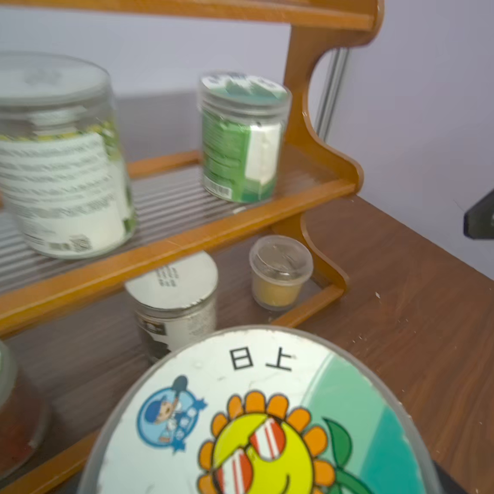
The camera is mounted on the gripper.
- Depth reading at the green-lidded jar at x=242, y=102?
- 23.3 cm from the camera.
- Find the true width of the green-lidded jar at x=242, y=102.
- Around 7.3 cm, I'd say.
